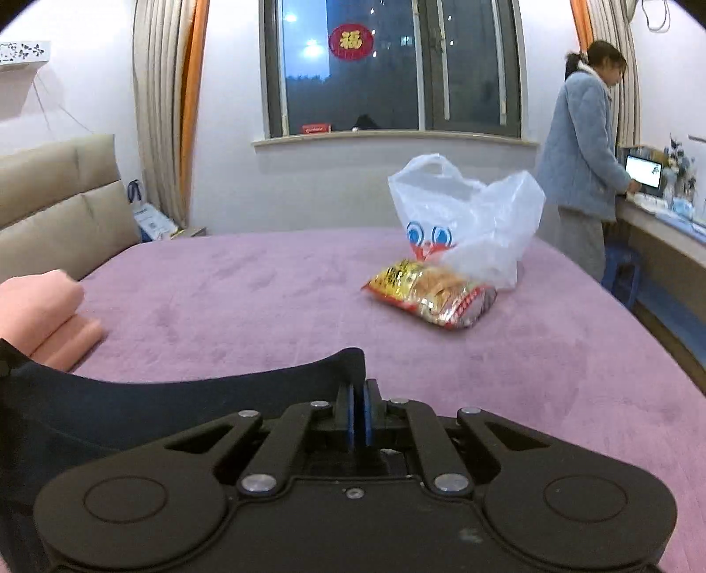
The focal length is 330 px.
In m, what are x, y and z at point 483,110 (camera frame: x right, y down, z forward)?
(0.730, -1.133, 1.550)

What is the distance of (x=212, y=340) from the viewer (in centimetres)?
60.3

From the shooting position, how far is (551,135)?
1057mm

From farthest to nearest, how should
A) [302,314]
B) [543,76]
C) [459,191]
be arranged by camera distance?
[543,76] > [459,191] > [302,314]

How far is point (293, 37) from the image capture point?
138.6 cm

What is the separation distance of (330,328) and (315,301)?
0.388 feet

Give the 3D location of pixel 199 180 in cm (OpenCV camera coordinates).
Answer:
(-96.8, -77.3, 174.4)

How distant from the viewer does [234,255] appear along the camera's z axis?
1.043m

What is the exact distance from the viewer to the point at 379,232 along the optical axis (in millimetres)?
1159

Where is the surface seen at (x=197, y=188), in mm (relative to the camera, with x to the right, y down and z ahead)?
(-994, -729, 1770)

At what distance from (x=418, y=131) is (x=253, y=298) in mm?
1354

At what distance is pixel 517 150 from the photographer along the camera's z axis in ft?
5.118

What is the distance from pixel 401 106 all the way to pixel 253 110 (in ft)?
2.744

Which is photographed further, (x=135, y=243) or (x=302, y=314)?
(x=135, y=243)

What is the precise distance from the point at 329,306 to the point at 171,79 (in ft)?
5.835

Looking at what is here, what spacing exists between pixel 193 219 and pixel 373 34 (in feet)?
5.182

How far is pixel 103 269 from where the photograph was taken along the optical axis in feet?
3.461

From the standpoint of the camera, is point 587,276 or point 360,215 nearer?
point 587,276

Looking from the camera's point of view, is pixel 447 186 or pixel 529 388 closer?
pixel 529 388

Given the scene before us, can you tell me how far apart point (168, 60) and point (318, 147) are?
3.624ft

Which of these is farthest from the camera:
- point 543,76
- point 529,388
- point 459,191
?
point 543,76

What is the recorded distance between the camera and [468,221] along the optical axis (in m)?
0.813

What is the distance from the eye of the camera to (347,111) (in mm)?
1611
